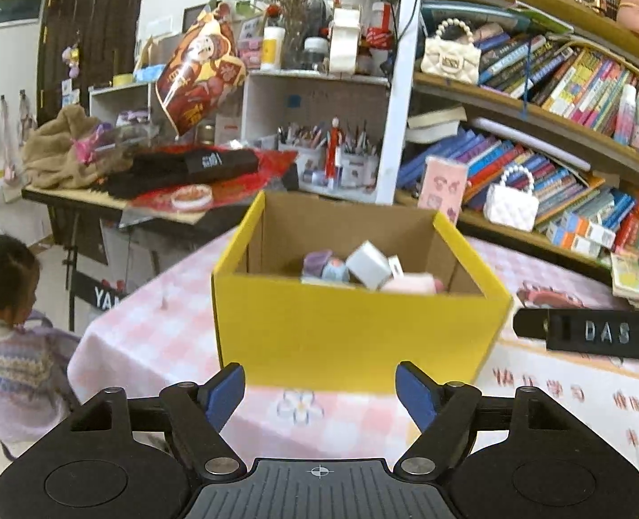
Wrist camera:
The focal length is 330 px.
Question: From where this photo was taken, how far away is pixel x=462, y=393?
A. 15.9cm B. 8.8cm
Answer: B.

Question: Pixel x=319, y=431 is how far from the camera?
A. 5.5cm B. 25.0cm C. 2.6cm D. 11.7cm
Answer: B.

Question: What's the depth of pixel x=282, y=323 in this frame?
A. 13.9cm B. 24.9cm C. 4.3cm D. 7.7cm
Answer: B.

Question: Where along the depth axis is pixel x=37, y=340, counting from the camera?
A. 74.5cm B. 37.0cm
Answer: A.

